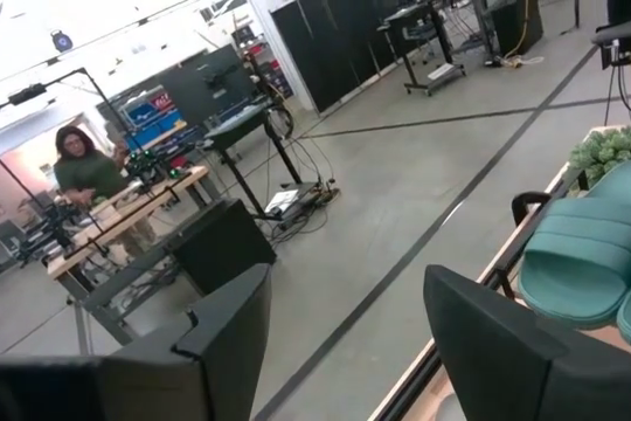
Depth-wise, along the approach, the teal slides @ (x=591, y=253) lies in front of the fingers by 21.4 cm.
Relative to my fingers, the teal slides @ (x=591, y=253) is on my right.
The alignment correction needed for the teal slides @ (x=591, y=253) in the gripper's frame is 24.2 cm right and 9.4 cm down.
